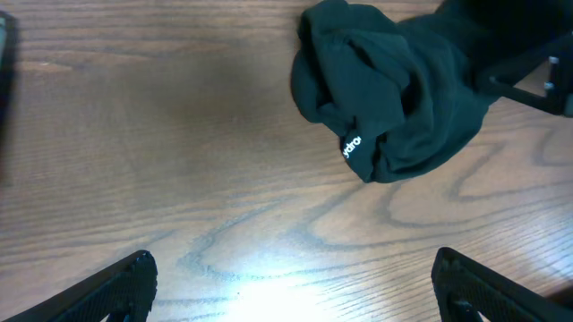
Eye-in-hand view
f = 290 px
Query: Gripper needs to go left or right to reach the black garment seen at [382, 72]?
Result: Right
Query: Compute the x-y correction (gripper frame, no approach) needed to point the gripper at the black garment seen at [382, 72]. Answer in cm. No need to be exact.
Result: Right 8 cm, up 3 cm
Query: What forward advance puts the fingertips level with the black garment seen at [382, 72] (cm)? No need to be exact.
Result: 19 cm
